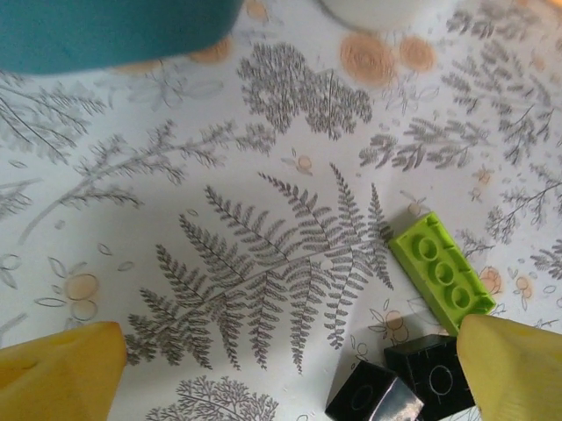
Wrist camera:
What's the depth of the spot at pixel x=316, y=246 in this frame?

18.4 cm.

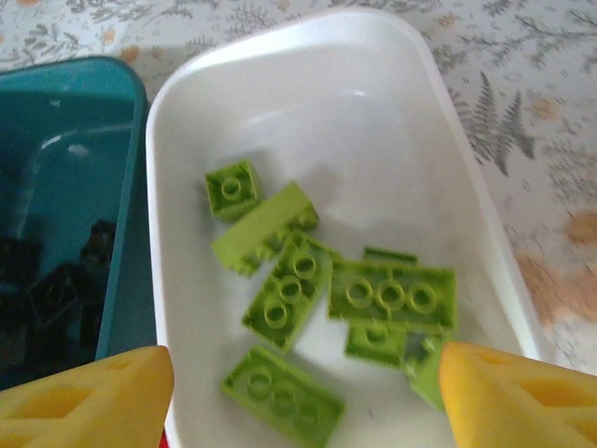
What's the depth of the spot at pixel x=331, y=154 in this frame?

25.1 cm.

